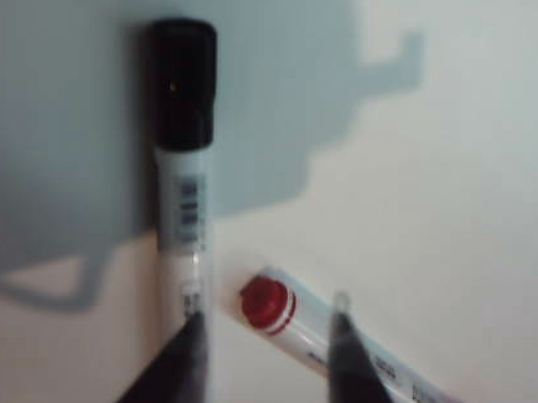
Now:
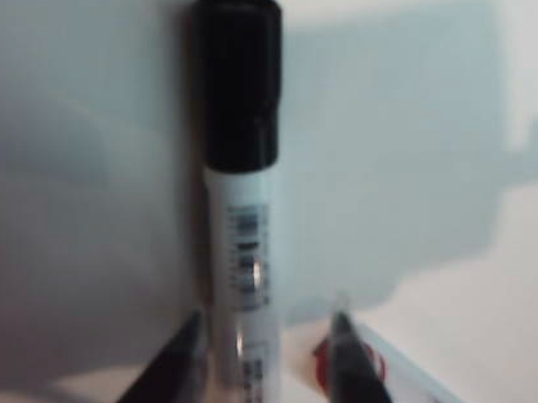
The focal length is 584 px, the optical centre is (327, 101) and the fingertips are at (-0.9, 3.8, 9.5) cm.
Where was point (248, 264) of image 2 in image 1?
[189, 220]
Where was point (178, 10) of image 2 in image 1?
[135, 31]
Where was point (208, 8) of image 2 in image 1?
[160, 31]
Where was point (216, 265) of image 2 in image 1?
[163, 221]
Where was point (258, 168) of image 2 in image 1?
[198, 147]
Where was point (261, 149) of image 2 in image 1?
[200, 134]
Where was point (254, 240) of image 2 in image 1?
[194, 202]
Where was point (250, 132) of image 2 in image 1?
[192, 121]
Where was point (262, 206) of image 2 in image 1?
[200, 175]
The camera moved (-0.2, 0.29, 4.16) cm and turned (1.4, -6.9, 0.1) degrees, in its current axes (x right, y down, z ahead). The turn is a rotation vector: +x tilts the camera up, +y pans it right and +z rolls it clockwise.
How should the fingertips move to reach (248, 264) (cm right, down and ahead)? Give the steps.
In image 1: (189, 220)
Lens distortion: small
Without the rotation = (189, 220) rotated by (-1.4, 6.9, -0.1) degrees = (261, 232)
Shift in y = 232 − 264 = -32 px
Pixels from centre = 232 − 101 = 131 px
Depth = (focal length × move down − pixels from centre × move ahead) ÷ shift = (584 × 0.29 − 131 × 4.16) ÷ (-32) = (169.36 − 544.96) ÷ (-32) = -375.6 ÷ (-32) = 11.7 cm
Right of the camera = (x − centre x) × depth ÷ focal length = (248 − 327) × 11.7 ÷ 584 = -1.6 cm
Down from the camera = (y − centre y) × depth ÷ focal length = (264 − 101) × 11.7 ÷ 584 = 3.3 cm
Offset = (right, down, depth) − fingertips = (-1.6, 3.3, 11.7) − (-0.9, 3.8, 9.5) = (-0.7, -0.5, 2.2) cm
Would closing now pinch that exact spot? no
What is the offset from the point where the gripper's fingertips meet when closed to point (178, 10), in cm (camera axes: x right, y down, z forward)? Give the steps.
In image 1: (135, 31)
Lens distortion: small
Without the rotation = (135, 31) rotated by (-1.4, 6.9, -0.1) degrees = (211, 48)
Shift in y = 48 − 10 = 38 px
Pixels from centre = 48 − 101 = -53 px
Depth = (focal length × move down − pixels from centre × move ahead) ÷ shift = (584 × 0.29 − (-53) × 4.16) ÷ 38 = (169.36 − (-220.48)) ÷ 38 = 389.84 ÷ 38 = 10.3 cm
Right of the camera = (x − centre x) × depth ÷ focal length = (178 − 327) × 10.3 ÷ 584 = -2.6 cm
Down from the camera = (y − centre y) × depth ÷ focal length = (10 − 101) × 10.3 ÷ 584 = -1.6 cm
Offset = (right, down, depth) − fingertips = (-2.6, -1.6, 10.3) − (-0.9, 3.8, 9.5) = (-1.7, -5.4, 0.8) cm
Would closing now pinch that exact spot? no
